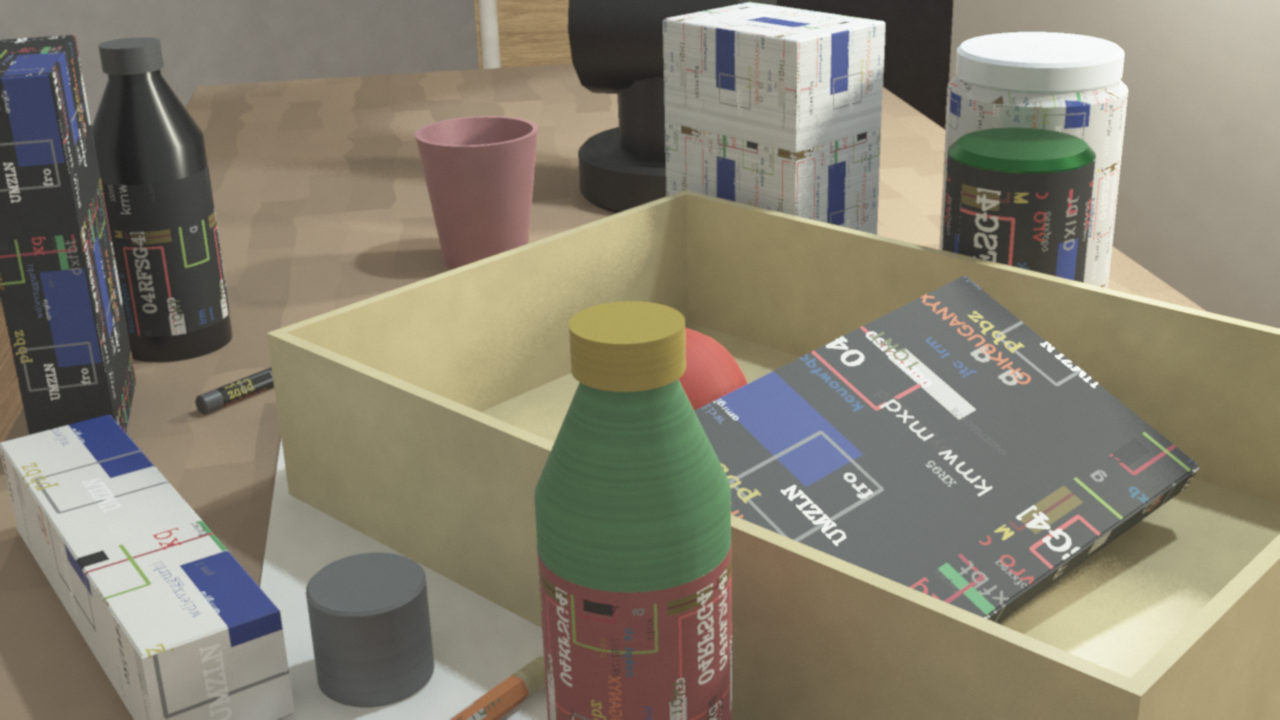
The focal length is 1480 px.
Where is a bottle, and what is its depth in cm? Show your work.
Location: (159, 209)
Edges: (131, 38), (187, 359)
Size in the image = sqrt((187 - 131)^2 + (359 - 38)^2) = 326 px
Actual size: about 16.7 cm
Distance = focal length * actual size / size in the image = 1480 * 16.7 / 326 = 75.8 cm
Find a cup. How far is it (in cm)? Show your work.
Location: (479, 184)
Edges: (430, 199), (533, 175)
Size in the image = sqrt((533 - 430)^2 + (199 - 175)^2) = 106 px
Actual size: about 6.3 cm
Distance = focal length * actual size / size in the image = 1480 * 6.3 / 106 = 88.0 cm
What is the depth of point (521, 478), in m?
0.52
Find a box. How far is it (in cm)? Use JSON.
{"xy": [146, 579], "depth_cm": 49.5}
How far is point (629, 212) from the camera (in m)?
0.75
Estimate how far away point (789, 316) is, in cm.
75.0
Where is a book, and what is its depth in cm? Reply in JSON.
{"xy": [944, 453], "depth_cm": 55.0}
